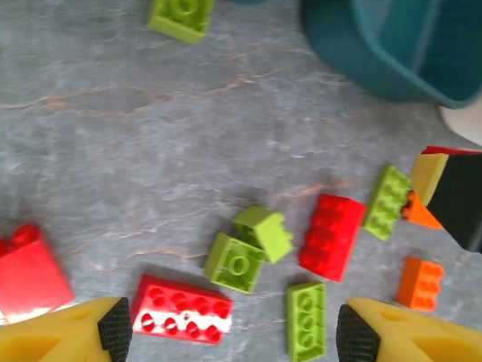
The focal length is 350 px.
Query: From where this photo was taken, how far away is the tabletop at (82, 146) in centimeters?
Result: Approximately 20.7 cm
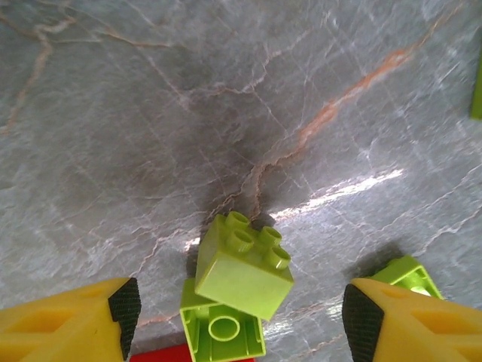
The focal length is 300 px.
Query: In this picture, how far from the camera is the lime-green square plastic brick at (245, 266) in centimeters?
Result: Approximately 10.3 cm
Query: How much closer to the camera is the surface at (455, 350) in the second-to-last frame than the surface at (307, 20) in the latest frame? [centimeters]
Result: 3.9 cm
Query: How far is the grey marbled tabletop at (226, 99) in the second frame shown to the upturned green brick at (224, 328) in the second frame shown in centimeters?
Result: Approximately 9.6 cm
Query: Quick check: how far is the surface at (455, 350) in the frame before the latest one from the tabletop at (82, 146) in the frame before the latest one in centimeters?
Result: Approximately 20.1 cm
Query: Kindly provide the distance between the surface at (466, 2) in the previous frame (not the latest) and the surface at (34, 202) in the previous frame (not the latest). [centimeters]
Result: Approximately 38.3 cm
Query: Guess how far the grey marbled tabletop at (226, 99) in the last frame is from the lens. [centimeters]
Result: Approximately 11.5 cm
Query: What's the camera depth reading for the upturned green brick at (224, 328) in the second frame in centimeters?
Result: Approximately 12.6 cm
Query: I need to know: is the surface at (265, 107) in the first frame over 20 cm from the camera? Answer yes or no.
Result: Yes
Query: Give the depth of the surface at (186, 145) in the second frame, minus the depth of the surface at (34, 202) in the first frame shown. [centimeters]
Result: -7.7 cm
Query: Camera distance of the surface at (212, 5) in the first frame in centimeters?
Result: Approximately 23.9 cm
